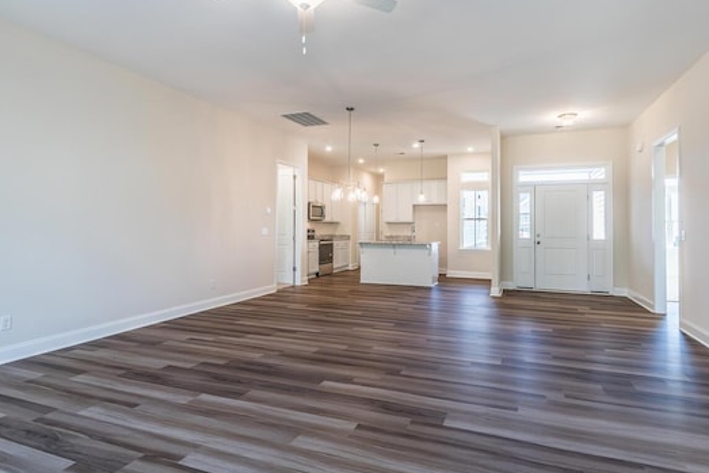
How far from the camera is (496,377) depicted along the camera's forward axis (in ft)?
10.2

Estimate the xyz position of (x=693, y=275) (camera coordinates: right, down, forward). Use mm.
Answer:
(3643, 418, 4256)

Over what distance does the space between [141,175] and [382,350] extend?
3373 mm

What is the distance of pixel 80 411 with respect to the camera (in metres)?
2.54

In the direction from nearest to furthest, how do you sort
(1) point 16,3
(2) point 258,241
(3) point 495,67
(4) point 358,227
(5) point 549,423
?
(5) point 549,423
(1) point 16,3
(3) point 495,67
(2) point 258,241
(4) point 358,227

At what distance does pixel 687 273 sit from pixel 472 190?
5.43m

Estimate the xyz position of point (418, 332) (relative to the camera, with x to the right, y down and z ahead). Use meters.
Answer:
(0.72, 1.07, 4.49)

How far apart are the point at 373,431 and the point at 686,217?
436cm

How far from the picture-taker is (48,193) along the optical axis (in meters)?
3.75

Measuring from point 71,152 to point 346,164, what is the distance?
7811 millimetres

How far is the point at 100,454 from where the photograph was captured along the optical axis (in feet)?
6.71

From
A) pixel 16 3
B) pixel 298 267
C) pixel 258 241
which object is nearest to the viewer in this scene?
pixel 16 3

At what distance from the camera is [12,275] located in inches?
138

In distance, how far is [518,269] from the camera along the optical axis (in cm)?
776

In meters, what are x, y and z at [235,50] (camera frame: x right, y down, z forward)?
(-1.18, -1.85, 3.94)

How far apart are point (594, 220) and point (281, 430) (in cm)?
698

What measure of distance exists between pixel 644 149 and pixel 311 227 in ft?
22.9

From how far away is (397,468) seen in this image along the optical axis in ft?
6.32

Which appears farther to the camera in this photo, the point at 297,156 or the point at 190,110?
the point at 297,156

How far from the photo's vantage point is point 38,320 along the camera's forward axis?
3.72 metres

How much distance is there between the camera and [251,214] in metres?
6.56

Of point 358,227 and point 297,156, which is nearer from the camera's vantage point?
point 297,156

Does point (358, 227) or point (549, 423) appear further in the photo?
point (358, 227)
